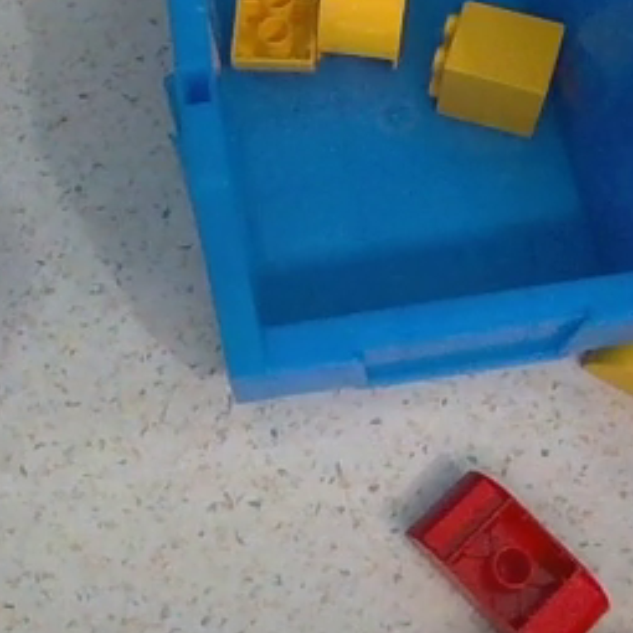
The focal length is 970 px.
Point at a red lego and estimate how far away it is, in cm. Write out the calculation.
Position in the image: (512, 569)
Edge pixels: (475, 605), (547, 533)
Span in pixels = sqrt((547 - 475)**2 + (605 - 533)**2) = 102 px
True span ~ 3.3 cm
Distance from the camera = focal length * true span / span in pixels = 970 * 3.3 / 102 = 31.4 cm
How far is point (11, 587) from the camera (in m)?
0.328
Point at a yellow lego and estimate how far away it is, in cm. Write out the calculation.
Position in the image: (495, 58)
Edge pixels: (438, 51), (548, 82)
Span in pixels = sqrt((548 - 438)**2 + (82 - 51)**2) = 114 px
True span ~ 4.2 cm
Distance from the camera = focal length * true span / span in pixels = 970 * 4.2 / 114 = 35.7 cm
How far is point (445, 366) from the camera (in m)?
0.316
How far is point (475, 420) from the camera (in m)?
0.344
